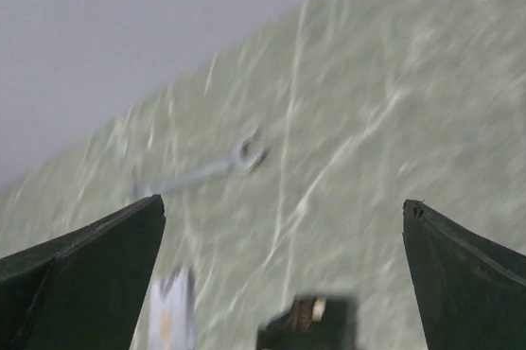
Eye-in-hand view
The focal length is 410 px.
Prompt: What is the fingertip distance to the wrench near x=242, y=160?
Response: 32 cm

